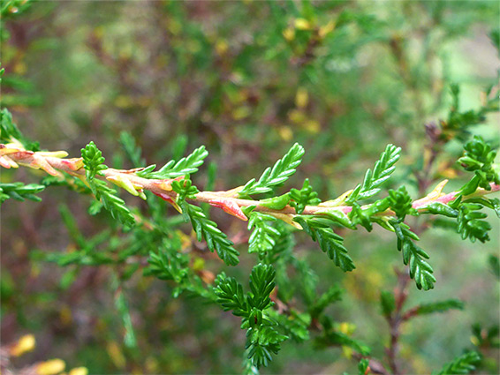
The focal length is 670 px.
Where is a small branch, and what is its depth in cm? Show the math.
Position in the image: (397, 320)
Edges: (392, 372), (402, 272)
Size in the image = sqrt((402 - 392)**2 + (372 - 272)**2) = 100 px
True size ~ 1.9 cm
Depth = focal length * true size / size in the image = 670 * 1.9 / 100 = 12.7 cm
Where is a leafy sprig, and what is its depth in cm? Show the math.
Position in the image: (253, 311)
Edges: (252, 269), (268, 363)
Size in the image = sqrt((268 - 252)**2 + (363 - 269)**2) = 95 px
True size ~ 1.3 cm
Depth = focal length * true size / size in the image = 670 * 1.3 / 95 = 9.2 cm
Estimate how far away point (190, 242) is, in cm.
12.8
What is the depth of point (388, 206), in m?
0.090
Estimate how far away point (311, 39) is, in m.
0.163
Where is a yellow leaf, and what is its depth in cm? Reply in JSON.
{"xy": [337, 200], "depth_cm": 9.6}
